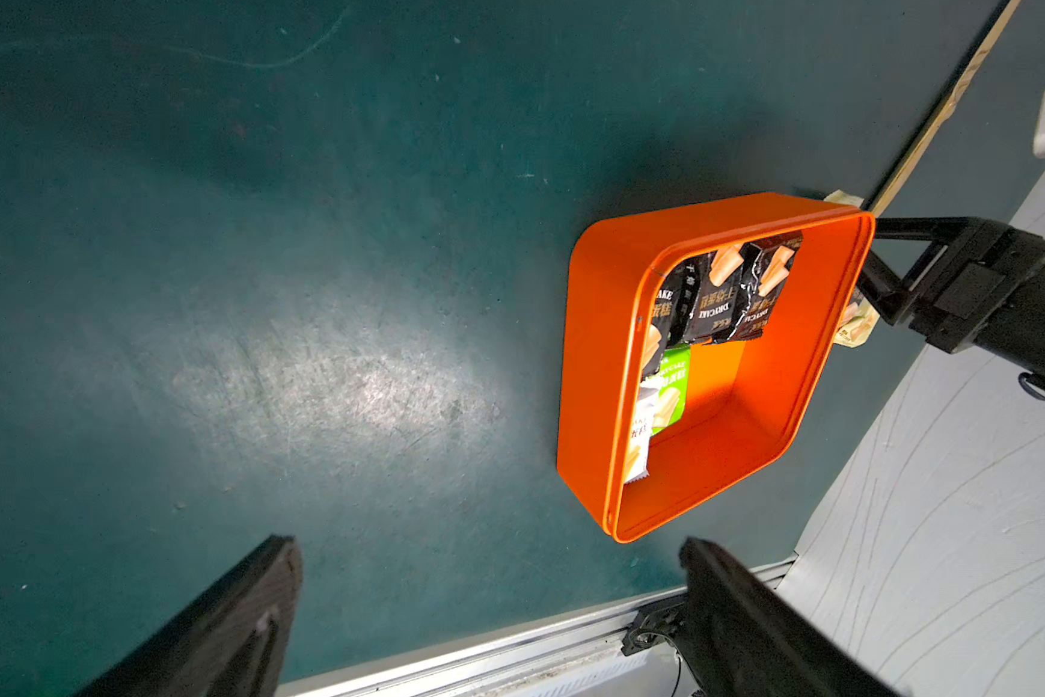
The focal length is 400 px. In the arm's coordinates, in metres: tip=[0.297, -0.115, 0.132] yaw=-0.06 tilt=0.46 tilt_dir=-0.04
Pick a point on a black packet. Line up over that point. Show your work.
Black packet: pixel (763, 252)
Where the gripper would land: (378, 344)
Error right in the image ~ 0.220 m
Error up in the image ~ 0.023 m
Image right, in the arm's axes = (cos(yaw), sin(yaw)) = (cos(-0.06), sin(-0.06)) = (0.998, -0.060)
Image up, in the arm's axes = (-sin(yaw), cos(yaw)) = (0.060, 0.998)
Move = error right * image right + error up * image up = 0.220 * (0.998, -0.060) + 0.023 * (0.060, 0.998) = (0.221, 0.010) m
New position = tip + move = (0.297, -0.115) + (0.221, 0.010) = (0.518, -0.105) m
Length of the move = sqrt(0.221**2 + 0.010**2) = 0.221 m
Lined up to begin with (within 0.02 m)? 0.221 >= 0.02, so no
